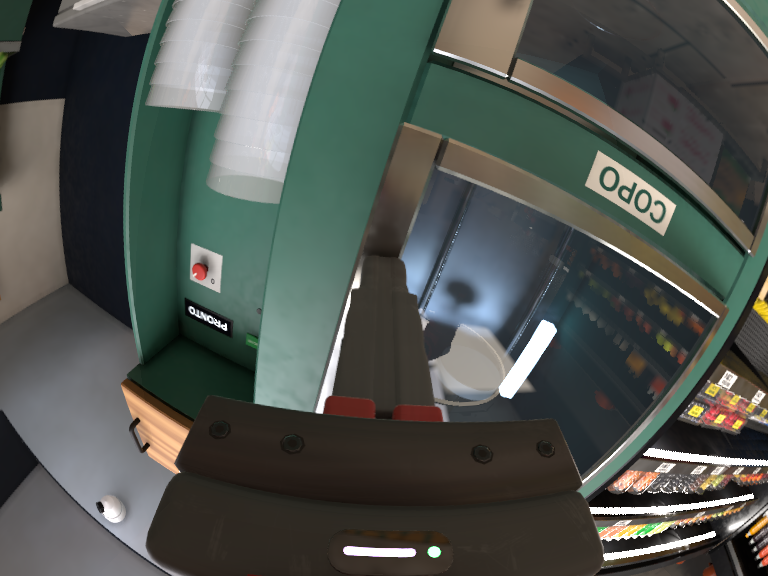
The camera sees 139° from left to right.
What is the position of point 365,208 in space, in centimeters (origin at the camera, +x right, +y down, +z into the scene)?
(-1.5, -6.4, 24.7)

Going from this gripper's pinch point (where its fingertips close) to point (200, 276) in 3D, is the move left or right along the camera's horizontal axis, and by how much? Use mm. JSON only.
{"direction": "left", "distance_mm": 333}

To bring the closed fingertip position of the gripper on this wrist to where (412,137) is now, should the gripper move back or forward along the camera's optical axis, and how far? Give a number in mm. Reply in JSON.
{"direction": "back", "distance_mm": 31}

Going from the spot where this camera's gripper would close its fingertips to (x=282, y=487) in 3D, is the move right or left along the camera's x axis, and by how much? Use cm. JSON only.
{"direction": "left", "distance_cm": 1.7}

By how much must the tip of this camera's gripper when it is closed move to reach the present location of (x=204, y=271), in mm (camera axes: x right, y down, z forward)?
(-321, -21, 337)

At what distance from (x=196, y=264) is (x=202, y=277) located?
0.086 feet

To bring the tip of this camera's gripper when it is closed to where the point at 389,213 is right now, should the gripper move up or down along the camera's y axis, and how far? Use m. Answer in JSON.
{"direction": "up", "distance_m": 0.028}

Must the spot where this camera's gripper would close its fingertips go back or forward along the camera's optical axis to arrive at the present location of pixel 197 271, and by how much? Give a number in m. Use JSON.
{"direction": "forward", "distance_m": 0.338}

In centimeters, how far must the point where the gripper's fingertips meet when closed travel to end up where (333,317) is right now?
13.9

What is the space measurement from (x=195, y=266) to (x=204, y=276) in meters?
0.026

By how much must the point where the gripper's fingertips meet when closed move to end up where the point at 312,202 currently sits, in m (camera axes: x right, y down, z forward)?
(-0.059, -0.062, 0.084)

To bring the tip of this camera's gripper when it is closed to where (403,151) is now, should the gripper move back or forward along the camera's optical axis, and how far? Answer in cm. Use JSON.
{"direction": "back", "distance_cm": 2.7}

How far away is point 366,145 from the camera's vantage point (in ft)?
0.744

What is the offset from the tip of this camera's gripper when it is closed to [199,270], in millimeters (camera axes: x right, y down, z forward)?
(-332, -23, 336)

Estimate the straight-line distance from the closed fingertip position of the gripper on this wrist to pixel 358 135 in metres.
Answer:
0.124

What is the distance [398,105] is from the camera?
0.210 metres

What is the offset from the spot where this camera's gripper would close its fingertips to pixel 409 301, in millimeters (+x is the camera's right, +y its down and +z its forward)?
(11, 14, -43)

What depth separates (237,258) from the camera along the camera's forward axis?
0.506 m

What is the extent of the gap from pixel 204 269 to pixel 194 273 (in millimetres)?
27

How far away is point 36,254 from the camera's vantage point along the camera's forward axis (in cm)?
134.1
